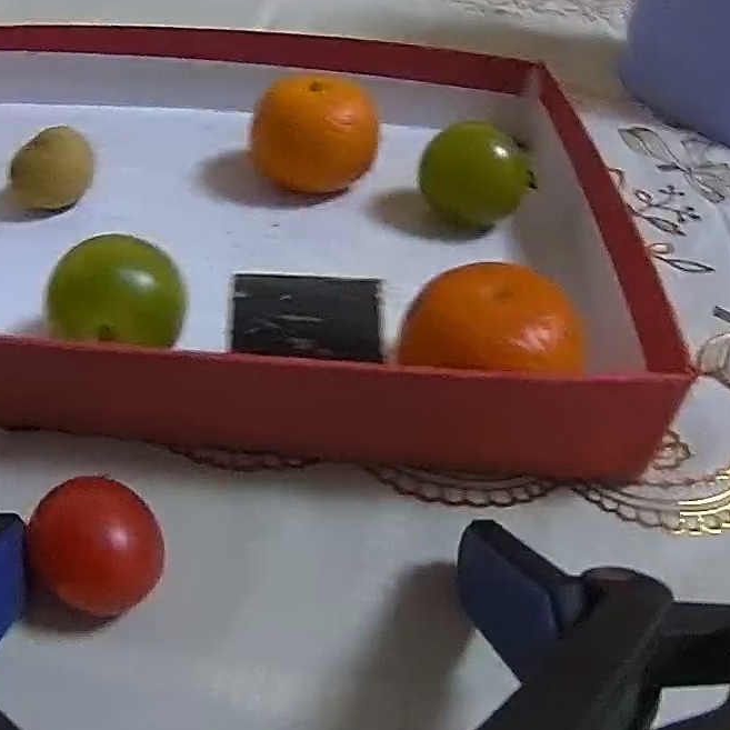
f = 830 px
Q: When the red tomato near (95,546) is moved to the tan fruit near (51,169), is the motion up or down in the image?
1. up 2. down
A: 1.
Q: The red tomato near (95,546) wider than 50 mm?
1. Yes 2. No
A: 2.
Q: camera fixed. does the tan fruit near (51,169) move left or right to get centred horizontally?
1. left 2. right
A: 2.
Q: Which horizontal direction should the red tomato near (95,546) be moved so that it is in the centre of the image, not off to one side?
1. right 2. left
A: 1.
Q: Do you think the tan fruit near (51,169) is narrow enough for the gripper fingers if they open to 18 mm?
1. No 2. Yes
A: 1.
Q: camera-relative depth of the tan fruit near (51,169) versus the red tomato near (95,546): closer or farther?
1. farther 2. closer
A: 1.
